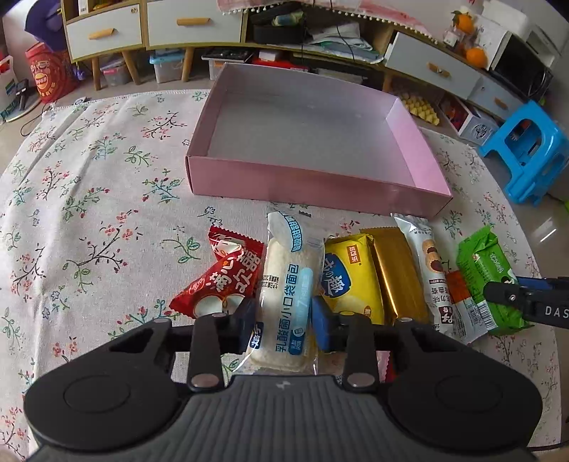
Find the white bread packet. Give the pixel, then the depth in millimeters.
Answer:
(287,283), 144 millimeters

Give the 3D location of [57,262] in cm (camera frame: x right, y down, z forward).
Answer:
(-18.5, 1.7, 15.9)

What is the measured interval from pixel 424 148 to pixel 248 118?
0.20 meters

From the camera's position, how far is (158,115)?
0.863 ft

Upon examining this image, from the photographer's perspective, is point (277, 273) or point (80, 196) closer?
point (277, 273)

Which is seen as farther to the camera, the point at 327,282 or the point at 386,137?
the point at 386,137

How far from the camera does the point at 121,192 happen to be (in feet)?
0.67

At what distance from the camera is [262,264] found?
0.542 ft

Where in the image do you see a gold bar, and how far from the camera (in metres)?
(398, 274), 0.171 metres

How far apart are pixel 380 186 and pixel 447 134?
112.6 centimetres

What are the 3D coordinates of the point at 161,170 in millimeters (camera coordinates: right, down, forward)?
(-112, -67, 222)

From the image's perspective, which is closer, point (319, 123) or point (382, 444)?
point (382, 444)

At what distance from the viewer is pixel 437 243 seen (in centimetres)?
23.5

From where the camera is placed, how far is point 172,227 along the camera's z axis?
195mm

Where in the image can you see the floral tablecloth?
[92, 199]

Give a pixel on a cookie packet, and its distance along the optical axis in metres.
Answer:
(430, 269), 0.187 metres

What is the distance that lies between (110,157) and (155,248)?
0.427ft

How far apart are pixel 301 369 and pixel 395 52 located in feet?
3.40

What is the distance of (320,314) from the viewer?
0.12 metres

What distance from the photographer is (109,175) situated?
0.21 meters

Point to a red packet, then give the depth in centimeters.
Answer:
[223,277], 15.4 centimeters

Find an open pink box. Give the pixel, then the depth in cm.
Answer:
(312, 185), 20.6 cm

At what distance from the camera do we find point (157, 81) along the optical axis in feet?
2.78
